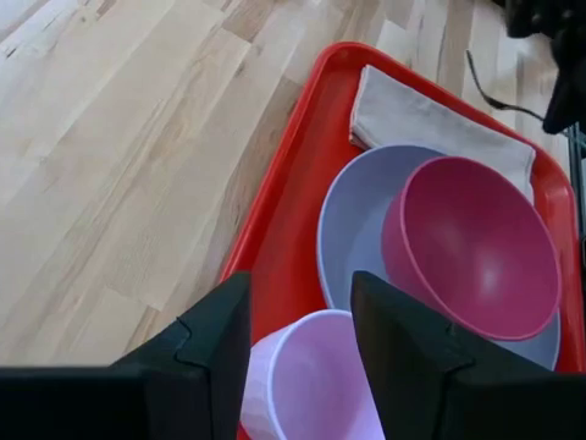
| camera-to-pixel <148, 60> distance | 369 millimetres |
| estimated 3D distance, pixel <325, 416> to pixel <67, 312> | 187 millimetres |
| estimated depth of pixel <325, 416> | 254 millimetres |
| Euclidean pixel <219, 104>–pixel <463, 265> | 280 millimetres |
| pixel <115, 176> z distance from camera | 313 millimetres |
